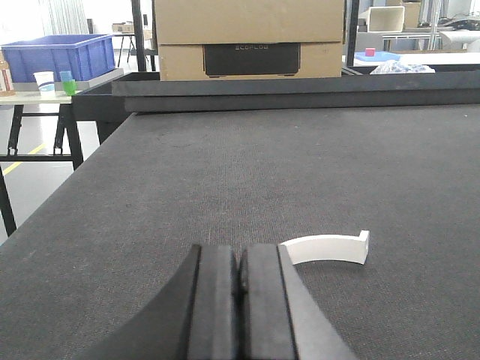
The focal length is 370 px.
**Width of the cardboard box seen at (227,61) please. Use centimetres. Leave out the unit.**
8.5

